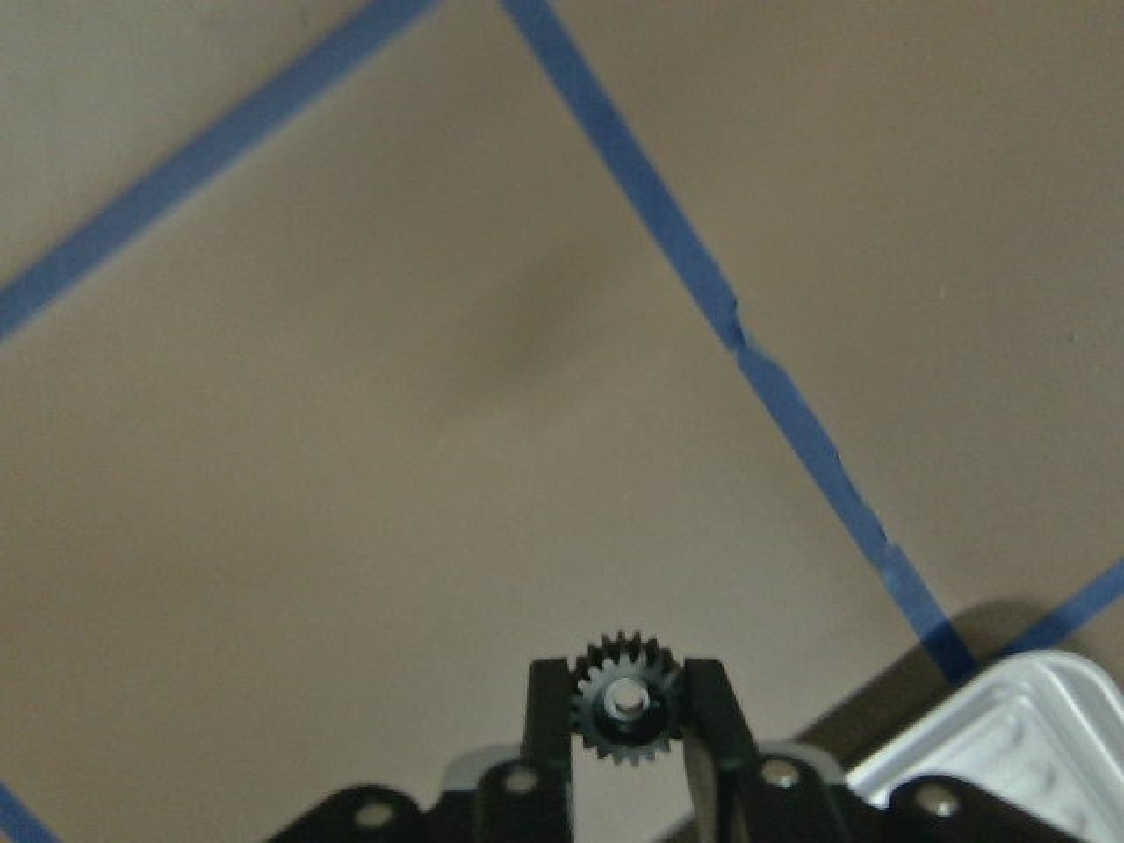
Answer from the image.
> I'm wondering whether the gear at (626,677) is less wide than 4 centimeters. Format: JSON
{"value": true}
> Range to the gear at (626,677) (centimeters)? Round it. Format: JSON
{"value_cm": 14}
